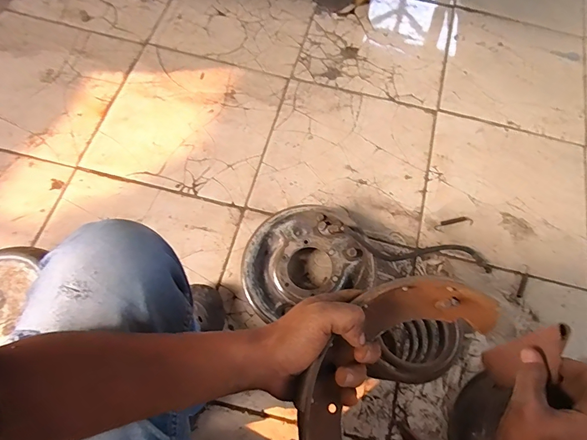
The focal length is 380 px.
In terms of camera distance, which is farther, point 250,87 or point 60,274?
point 250,87

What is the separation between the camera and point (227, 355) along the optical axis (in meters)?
0.295

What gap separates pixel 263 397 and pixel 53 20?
1.122 meters

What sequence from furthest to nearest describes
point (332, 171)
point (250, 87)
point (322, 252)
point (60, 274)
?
point (250, 87) → point (332, 171) → point (322, 252) → point (60, 274)

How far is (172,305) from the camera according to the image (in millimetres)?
391

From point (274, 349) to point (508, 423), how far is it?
19.5 centimetres

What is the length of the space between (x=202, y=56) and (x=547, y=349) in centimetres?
105.9

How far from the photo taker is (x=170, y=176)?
0.913m

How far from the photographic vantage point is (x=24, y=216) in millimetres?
855

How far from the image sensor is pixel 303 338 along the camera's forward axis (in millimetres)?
286

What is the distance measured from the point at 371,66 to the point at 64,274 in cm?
95.5

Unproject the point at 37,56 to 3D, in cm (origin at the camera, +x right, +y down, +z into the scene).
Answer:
(-66.4, -42.4, 105.5)

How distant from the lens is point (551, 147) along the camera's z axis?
0.950 metres

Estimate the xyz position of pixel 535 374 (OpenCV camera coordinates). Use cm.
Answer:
(20.9, 13.3, 30.5)

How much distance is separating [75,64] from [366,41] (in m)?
0.781

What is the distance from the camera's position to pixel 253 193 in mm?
895

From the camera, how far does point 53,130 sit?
953mm

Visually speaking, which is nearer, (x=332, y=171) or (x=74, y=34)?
(x=332, y=171)

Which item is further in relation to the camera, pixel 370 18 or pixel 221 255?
pixel 370 18

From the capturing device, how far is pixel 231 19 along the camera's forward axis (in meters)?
1.130

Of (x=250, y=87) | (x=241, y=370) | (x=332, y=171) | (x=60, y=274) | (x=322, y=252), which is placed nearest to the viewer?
(x=241, y=370)

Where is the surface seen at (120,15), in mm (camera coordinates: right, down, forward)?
(-484, -578, 1132)

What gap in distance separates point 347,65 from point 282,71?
185 millimetres
